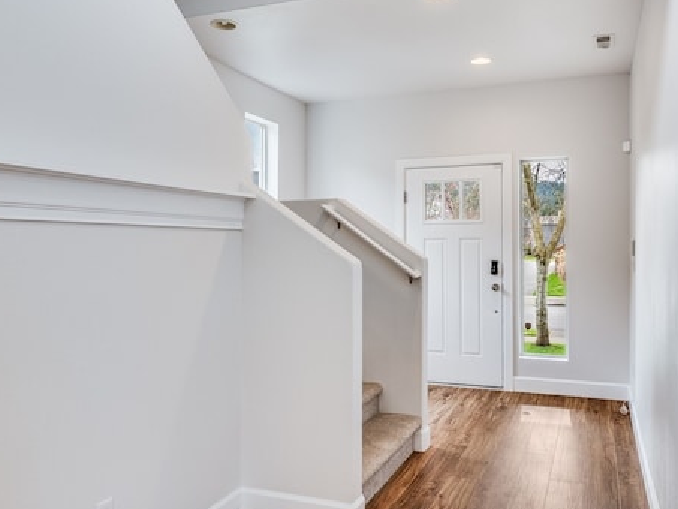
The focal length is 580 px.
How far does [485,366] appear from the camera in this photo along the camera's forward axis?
4861 mm

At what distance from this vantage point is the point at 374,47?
3.87 m

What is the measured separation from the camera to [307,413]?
2464 millimetres

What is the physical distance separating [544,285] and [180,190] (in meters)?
3.53

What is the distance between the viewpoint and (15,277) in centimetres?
161

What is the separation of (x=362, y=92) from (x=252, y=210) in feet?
9.28

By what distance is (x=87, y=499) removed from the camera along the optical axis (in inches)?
72.2

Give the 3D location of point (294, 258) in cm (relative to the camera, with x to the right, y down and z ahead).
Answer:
(-19, 2, 251)

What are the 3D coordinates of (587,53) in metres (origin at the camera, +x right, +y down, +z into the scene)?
(1.72, -1.39, 3.95)

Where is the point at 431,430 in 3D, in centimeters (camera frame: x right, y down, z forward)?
(61, 114, 377)

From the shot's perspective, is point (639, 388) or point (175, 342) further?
point (639, 388)

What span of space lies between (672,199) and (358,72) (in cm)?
299

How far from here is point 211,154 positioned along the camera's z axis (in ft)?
7.87

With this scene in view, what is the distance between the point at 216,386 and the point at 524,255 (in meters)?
3.23

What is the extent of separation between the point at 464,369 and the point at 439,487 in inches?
84.5

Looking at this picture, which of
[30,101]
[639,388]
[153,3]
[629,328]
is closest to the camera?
[30,101]

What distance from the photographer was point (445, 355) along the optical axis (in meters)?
5.01

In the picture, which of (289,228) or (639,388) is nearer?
(289,228)

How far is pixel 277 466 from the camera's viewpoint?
2.52m

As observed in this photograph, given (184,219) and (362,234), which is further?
(362,234)

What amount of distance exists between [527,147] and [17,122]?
4.02m

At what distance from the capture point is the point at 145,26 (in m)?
2.04

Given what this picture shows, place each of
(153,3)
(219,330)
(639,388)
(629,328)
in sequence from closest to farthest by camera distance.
(153,3) → (219,330) → (639,388) → (629,328)
